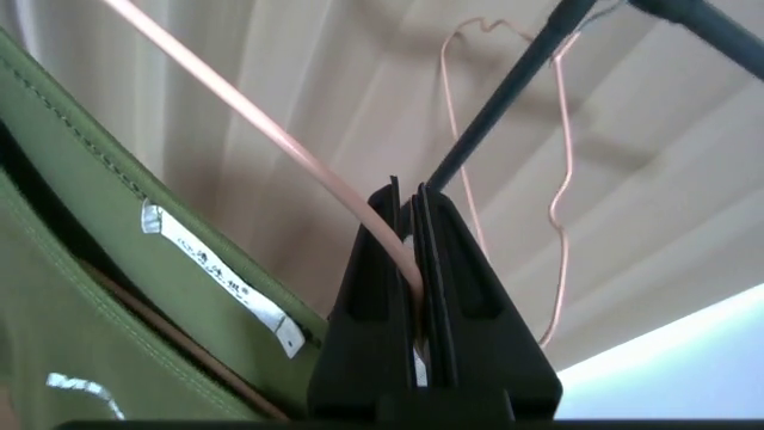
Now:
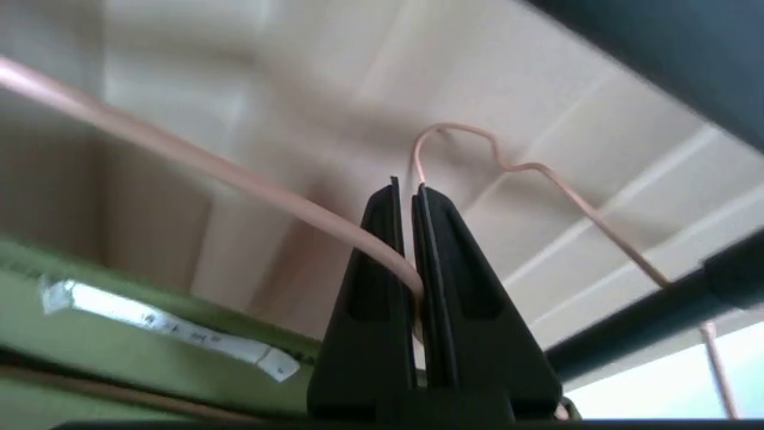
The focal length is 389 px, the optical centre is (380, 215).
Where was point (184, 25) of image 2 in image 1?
out of view
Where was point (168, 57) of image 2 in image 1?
out of view
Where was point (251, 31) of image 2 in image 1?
out of view
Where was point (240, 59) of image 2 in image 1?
out of view
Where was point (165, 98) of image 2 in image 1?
out of view
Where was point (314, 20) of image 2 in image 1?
out of view
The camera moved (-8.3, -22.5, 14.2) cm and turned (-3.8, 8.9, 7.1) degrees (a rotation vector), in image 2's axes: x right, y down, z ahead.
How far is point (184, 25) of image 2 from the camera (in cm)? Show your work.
In image 1: out of view, so can't triangulate
Depth by eye ≈ 23.3 cm
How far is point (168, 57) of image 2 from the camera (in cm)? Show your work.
In image 1: out of view, so can't triangulate
Depth by eye ≈ 24.8 cm
